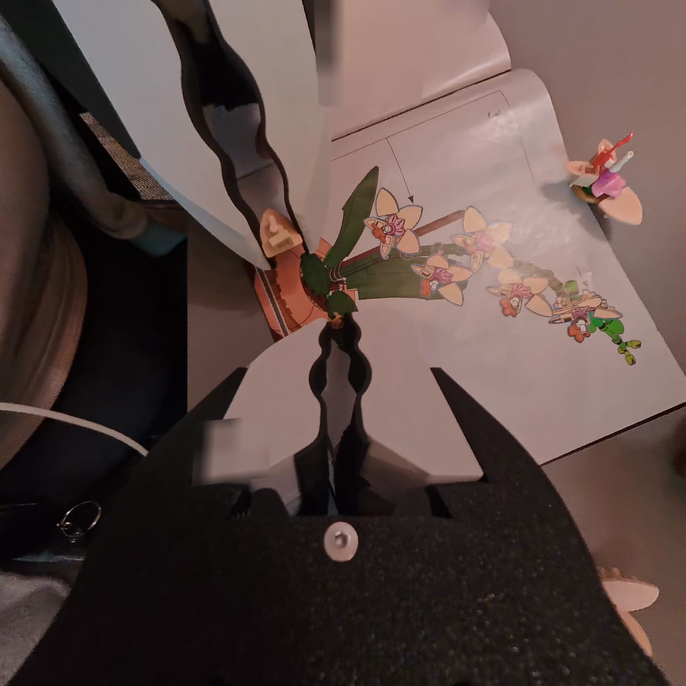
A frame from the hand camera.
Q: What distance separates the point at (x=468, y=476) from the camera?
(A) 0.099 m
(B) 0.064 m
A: B
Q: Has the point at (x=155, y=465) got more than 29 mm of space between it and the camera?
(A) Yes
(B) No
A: A
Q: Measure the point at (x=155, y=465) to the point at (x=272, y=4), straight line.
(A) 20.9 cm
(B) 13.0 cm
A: B
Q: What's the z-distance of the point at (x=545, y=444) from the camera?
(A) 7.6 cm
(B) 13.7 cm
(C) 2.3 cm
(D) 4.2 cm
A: B
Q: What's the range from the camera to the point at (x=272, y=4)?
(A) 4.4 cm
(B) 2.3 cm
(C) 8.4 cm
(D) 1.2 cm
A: C
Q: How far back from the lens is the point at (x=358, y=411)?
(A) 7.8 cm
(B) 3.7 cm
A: A
